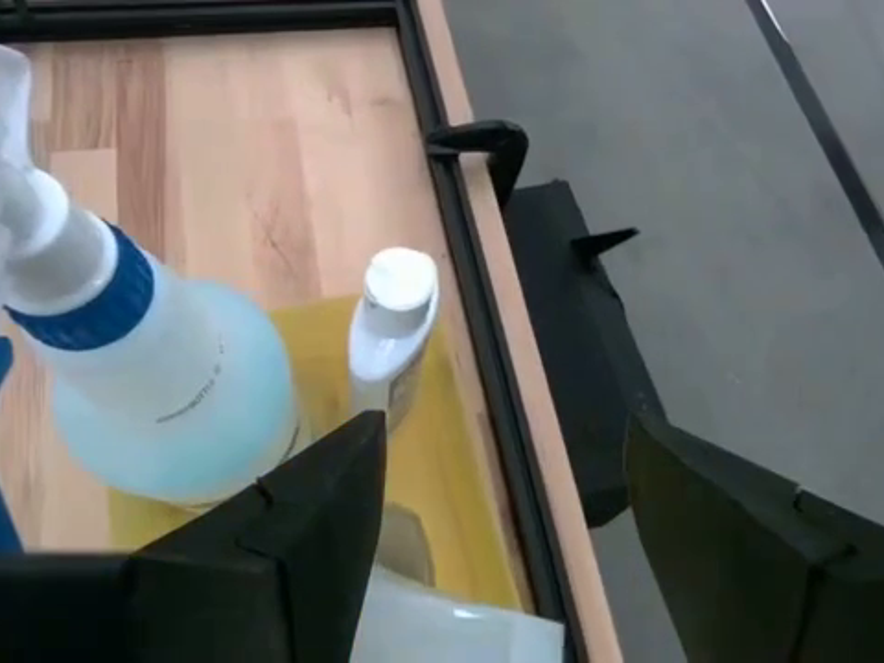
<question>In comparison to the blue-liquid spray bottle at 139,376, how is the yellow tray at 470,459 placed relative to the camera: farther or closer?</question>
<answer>farther</answer>
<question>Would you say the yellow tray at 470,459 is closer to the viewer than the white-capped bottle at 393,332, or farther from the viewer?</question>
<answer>farther</answer>
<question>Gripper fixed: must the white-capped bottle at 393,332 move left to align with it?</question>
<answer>no</answer>
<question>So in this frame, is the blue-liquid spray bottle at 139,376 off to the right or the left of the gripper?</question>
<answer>left</answer>
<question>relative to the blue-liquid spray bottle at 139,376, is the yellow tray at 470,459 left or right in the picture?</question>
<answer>right</answer>
